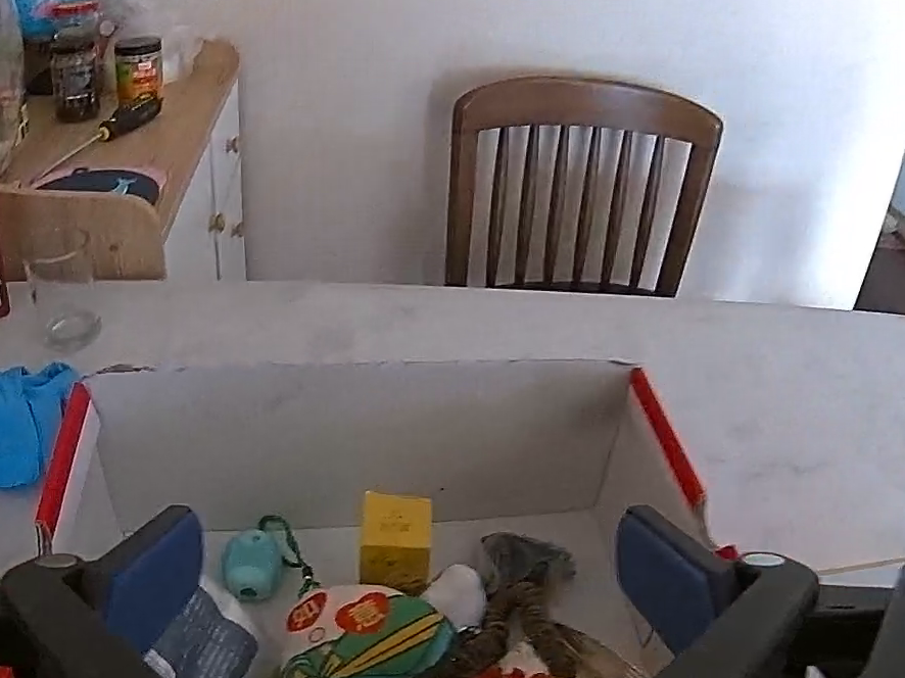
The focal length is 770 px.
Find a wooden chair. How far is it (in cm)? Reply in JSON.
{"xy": [583, 186], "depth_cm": 122.6}
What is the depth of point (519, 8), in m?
1.112
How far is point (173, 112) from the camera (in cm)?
90.4
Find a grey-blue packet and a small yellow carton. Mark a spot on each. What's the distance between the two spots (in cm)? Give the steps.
Grey-blue packet: pixel (200, 650), depth ≈ 29.8 cm
Small yellow carton: pixel (394, 535), depth ≈ 32.4 cm
Offset across the image ≈ 9.5 cm
Depth offset = 32.4 − 29.8 = 2.6 cm
Distance = √(offset across the image² + depth offset²) = √(9.5² + 2.6²) = 9.8 cm
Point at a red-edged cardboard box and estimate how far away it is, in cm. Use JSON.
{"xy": [364, 441], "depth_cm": 38.3}
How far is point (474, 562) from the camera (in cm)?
39.7
